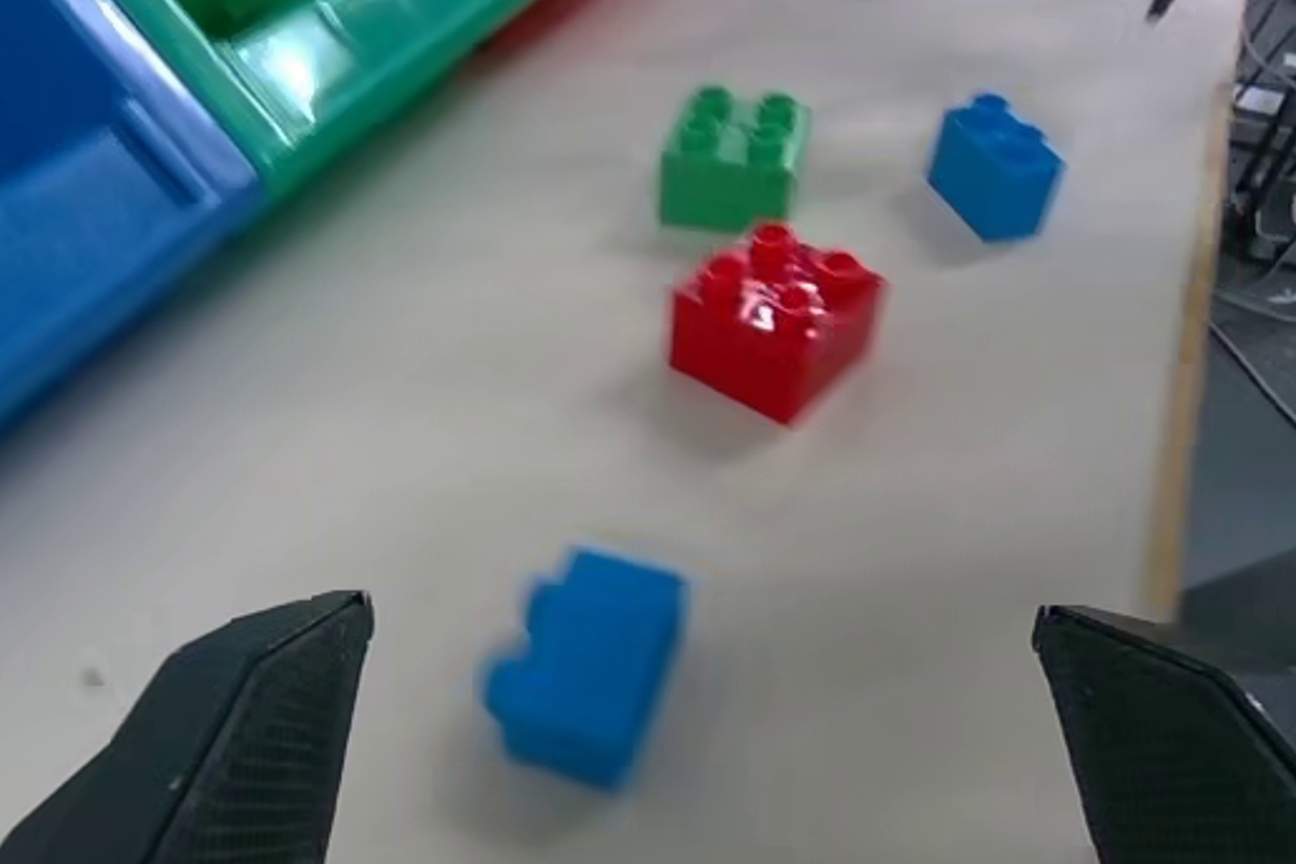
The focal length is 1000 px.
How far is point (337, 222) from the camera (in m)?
0.254
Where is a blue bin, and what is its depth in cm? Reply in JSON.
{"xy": [26, 174], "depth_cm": 18.1}
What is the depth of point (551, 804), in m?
0.151
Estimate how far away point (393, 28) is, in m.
0.248
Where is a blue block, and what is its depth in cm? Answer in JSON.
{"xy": [573, 702], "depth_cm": 14.7}
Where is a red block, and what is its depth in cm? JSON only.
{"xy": [774, 315], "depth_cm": 19.7}
